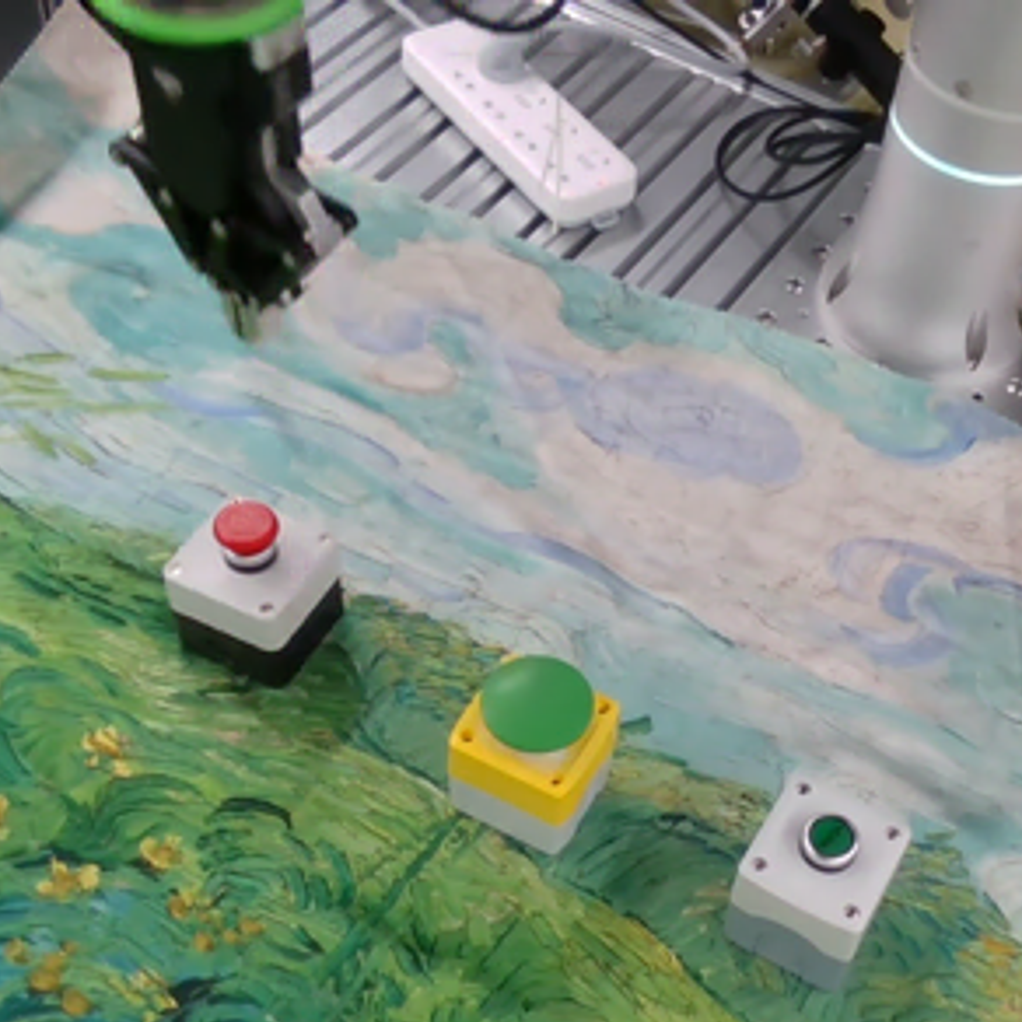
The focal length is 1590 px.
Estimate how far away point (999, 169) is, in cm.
101.2
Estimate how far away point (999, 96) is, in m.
0.970
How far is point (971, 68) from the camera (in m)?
0.964
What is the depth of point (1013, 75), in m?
0.958
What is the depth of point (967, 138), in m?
0.999
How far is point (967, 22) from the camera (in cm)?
94.9
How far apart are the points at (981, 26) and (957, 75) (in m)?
0.036
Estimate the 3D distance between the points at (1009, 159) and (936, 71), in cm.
7.2
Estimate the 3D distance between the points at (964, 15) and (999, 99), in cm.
5.5
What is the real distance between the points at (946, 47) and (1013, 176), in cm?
9.5
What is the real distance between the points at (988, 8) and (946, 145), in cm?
9.5
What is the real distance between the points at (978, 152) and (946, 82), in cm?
4.9
